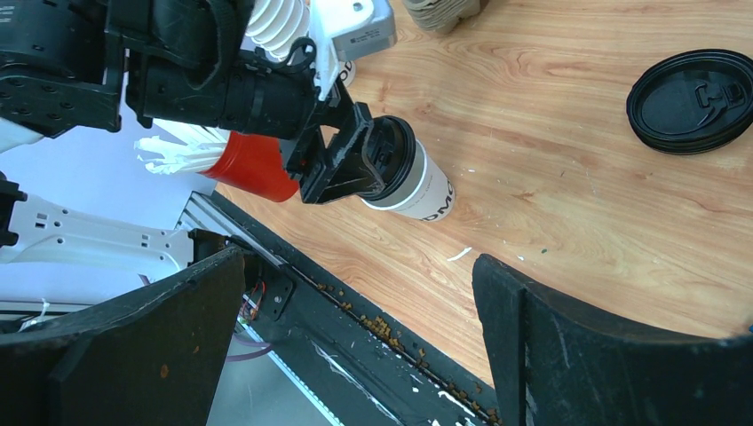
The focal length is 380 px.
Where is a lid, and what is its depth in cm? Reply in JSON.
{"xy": [691, 95], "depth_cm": 34.2}
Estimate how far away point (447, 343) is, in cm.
44.0
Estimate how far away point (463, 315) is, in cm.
43.8
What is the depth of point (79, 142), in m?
0.663
